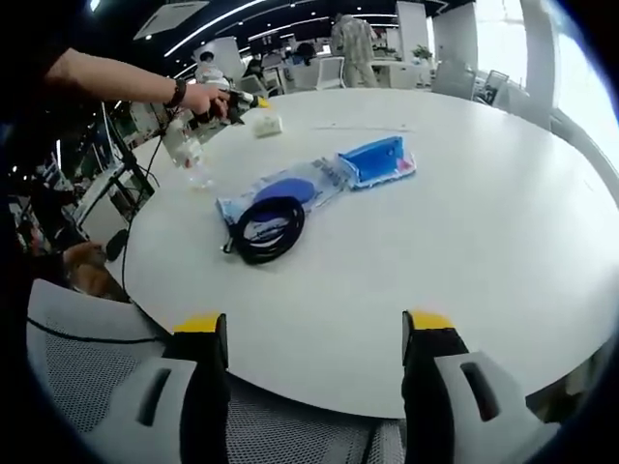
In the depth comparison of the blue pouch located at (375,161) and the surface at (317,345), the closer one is the surface at (317,345).
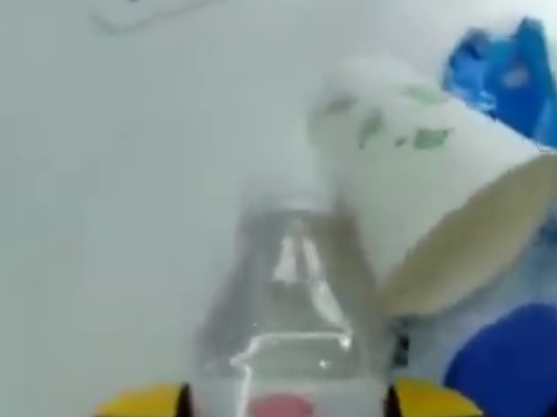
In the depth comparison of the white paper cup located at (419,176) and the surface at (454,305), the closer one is the white paper cup located at (419,176).
